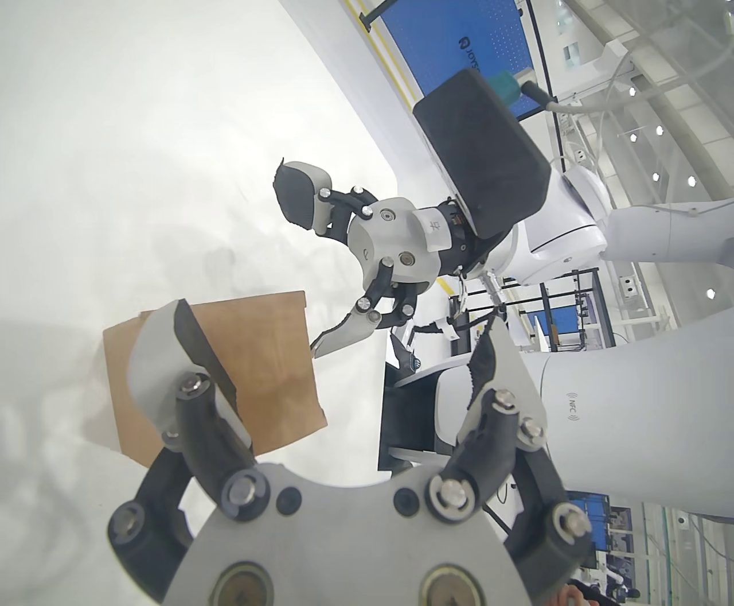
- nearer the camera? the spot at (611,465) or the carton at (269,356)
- the carton at (269,356)
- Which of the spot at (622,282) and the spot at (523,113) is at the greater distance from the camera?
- the spot at (622,282)
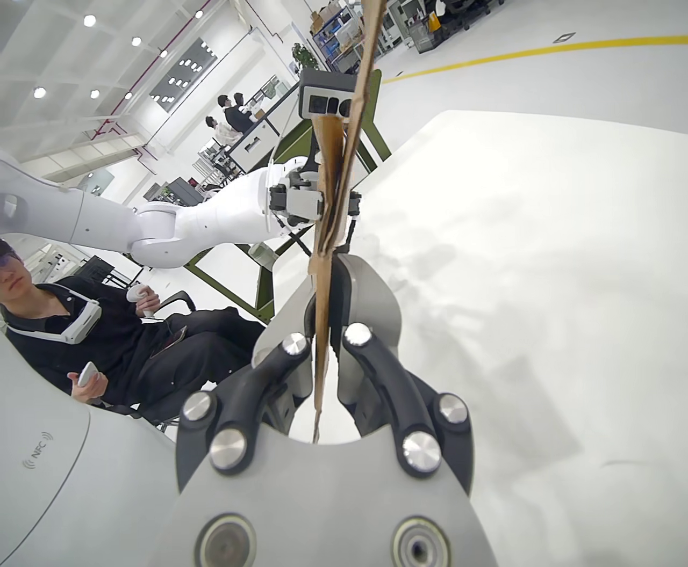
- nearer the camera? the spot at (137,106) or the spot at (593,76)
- the spot at (593,76)
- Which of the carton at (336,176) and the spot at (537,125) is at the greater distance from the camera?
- the spot at (537,125)
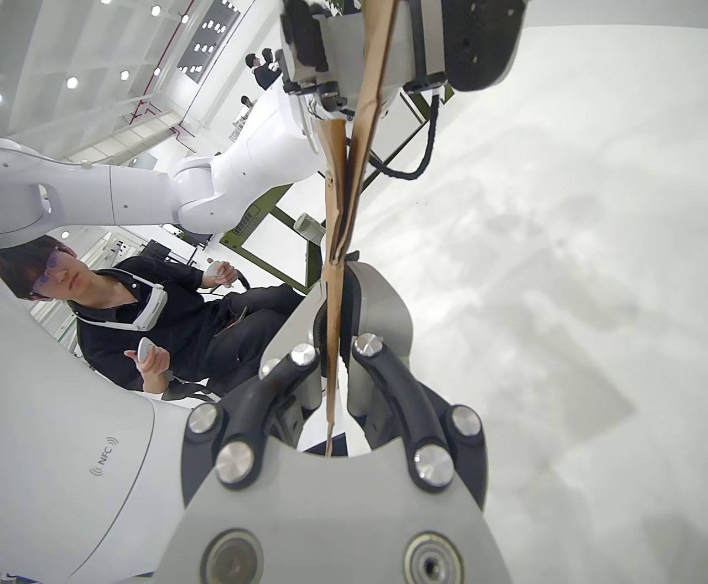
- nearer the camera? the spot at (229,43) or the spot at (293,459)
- the spot at (293,459)
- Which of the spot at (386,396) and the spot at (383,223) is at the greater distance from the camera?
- the spot at (383,223)
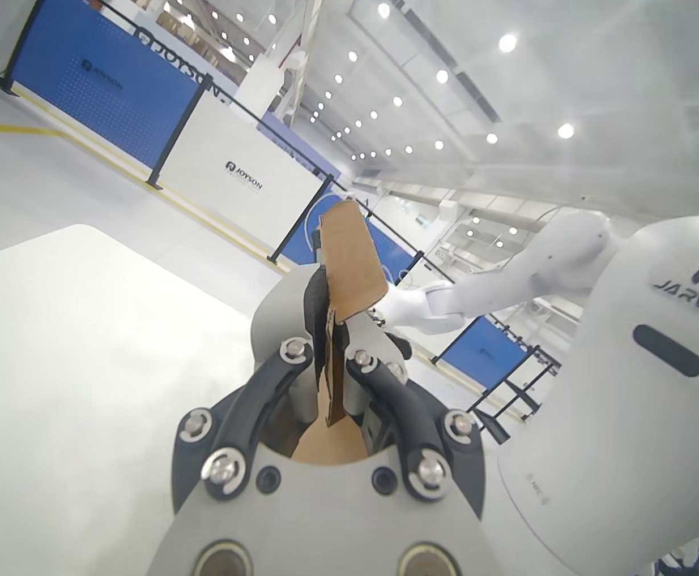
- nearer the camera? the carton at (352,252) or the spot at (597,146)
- the carton at (352,252)
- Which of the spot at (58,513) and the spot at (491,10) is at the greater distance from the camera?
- the spot at (491,10)
